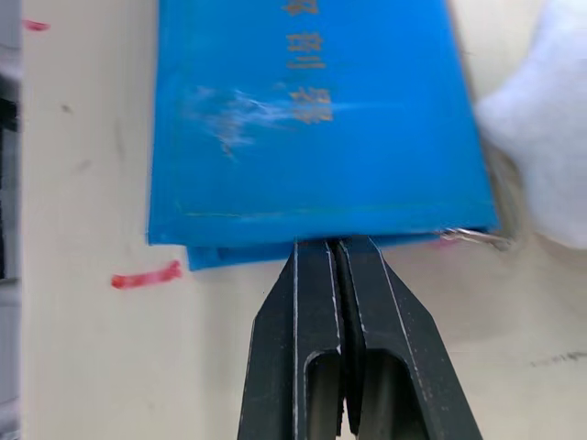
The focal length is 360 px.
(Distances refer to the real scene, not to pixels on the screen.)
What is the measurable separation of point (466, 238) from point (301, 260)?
0.049 m

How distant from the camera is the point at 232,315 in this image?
3.88 inches

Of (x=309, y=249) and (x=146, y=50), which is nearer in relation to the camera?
(x=309, y=249)

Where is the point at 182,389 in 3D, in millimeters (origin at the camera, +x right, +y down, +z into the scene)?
(-30, 47, 97)

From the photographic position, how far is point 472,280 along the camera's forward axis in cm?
9.9

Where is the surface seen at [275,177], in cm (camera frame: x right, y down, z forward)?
(-0.5, -1.0, 9.6)

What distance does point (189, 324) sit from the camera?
0.100 m

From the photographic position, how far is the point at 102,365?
9.7 centimetres

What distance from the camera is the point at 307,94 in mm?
105

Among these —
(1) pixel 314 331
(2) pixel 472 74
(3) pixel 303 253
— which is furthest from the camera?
(2) pixel 472 74

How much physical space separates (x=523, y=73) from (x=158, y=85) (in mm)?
109

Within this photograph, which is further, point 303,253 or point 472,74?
point 472,74

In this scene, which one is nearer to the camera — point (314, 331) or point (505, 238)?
point (314, 331)

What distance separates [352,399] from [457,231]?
0.056 meters

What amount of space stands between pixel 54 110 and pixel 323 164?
0.285ft

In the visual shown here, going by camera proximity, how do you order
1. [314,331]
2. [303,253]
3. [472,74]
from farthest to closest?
1. [472,74]
2. [303,253]
3. [314,331]

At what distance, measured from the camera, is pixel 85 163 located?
0.109 metres

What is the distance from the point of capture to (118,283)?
0.102 meters

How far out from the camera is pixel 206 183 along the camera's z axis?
9.4 cm

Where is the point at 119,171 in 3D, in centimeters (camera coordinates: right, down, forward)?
(-5.2, -1.3, 10.8)

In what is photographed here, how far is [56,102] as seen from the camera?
11.4 centimetres

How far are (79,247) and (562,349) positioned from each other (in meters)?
0.139

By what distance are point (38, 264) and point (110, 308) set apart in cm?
2.5
